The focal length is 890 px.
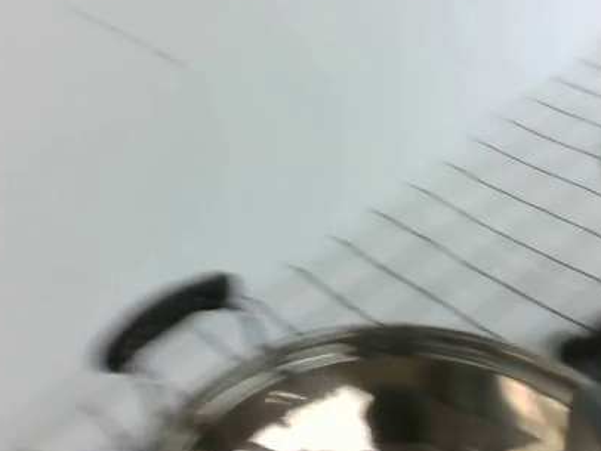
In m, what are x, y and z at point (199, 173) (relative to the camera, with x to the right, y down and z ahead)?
(-0.066, -0.034, 0.579)

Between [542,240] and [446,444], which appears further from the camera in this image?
[542,240]

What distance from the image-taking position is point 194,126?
55.7cm

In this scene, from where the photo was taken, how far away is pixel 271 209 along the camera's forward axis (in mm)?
646

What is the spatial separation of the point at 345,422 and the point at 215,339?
21.7 cm

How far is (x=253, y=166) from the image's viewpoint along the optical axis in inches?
24.10

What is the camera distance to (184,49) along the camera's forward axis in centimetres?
52.3

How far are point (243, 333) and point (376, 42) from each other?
9.04 inches

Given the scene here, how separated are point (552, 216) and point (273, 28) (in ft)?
0.928

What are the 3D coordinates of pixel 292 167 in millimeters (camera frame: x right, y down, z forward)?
(-6, -42, 642)

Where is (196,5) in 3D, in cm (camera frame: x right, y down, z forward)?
(-6.0, -12.7, 51.4)

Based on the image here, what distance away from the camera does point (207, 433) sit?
416 millimetres

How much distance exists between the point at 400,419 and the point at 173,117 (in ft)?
0.769

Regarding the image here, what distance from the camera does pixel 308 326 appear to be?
2.077 ft

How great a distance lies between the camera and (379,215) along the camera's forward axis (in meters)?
0.729

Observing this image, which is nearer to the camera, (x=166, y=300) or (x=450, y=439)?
(x=450, y=439)

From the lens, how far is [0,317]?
0.519 m

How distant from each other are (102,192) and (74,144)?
0.041m

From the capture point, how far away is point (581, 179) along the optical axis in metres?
0.748

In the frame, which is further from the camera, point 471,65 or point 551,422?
point 471,65

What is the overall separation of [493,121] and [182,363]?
1.219ft
